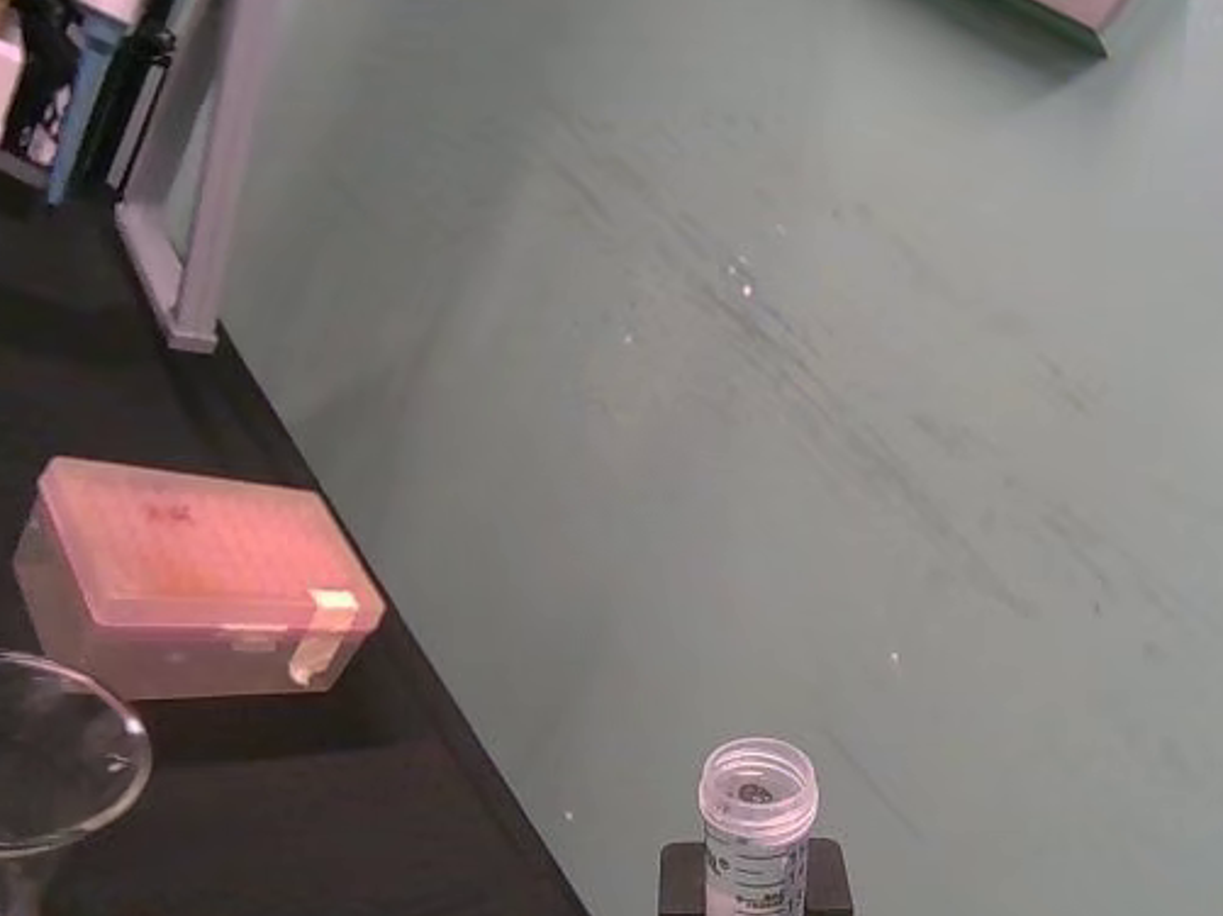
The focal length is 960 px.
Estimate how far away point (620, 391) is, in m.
0.924
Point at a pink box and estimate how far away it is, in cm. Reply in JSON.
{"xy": [171, 583], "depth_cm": 35.9}
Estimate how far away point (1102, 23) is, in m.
0.654
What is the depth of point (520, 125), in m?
1.029
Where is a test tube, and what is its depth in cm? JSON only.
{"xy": [756, 783], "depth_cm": 14.9}
